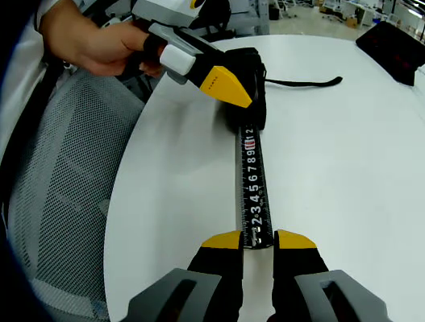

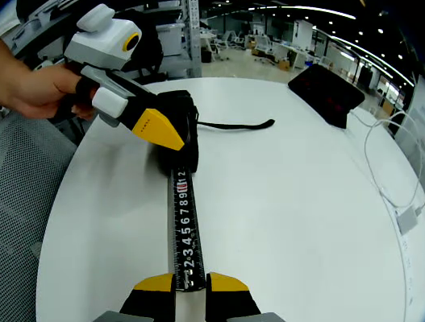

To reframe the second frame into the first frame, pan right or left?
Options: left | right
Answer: left
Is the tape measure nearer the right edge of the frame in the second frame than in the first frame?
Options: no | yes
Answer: no
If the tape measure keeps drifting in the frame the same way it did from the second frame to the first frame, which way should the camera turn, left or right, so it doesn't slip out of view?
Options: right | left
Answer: right
